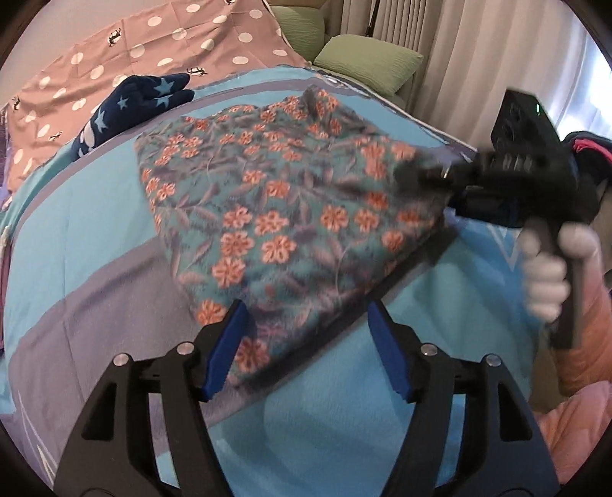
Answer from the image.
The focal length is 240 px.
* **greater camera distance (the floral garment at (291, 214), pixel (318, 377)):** The floral garment at (291, 214).
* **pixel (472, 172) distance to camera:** 12.7 cm.
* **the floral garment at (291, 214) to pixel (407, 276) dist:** 9.6 cm.
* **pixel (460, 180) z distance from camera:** 13.8 cm.
